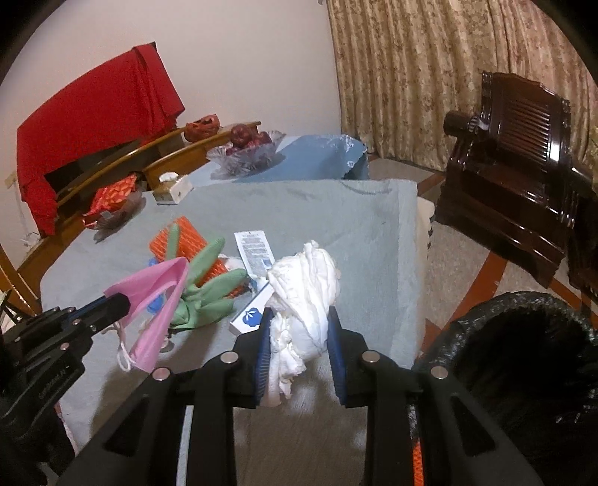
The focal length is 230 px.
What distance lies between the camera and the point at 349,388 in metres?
0.07

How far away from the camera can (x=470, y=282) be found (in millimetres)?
775

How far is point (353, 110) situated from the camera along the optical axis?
202.2 centimetres

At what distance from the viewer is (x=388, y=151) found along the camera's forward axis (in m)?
1.98

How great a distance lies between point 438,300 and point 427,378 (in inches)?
33.91

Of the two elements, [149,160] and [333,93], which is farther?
[333,93]

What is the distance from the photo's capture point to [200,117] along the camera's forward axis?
1394 mm

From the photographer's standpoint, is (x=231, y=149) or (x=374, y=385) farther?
(x=231, y=149)

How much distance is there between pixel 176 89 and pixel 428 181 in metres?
2.01

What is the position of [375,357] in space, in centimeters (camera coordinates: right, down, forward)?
(2.8, 3.8, 7.6)

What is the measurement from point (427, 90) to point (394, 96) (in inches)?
13.30

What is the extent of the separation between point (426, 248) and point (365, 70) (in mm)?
2206

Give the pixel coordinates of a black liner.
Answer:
(523,351)

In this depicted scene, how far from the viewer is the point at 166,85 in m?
0.91

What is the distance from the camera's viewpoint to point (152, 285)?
148mm

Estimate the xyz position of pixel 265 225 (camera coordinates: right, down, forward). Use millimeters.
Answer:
(-58, -50, 390)

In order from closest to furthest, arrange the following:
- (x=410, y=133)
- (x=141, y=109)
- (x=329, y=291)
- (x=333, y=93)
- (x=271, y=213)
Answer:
(x=329, y=291), (x=271, y=213), (x=141, y=109), (x=410, y=133), (x=333, y=93)

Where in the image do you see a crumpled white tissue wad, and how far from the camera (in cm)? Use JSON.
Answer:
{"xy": [307, 292], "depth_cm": 10.7}

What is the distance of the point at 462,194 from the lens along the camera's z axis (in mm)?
903
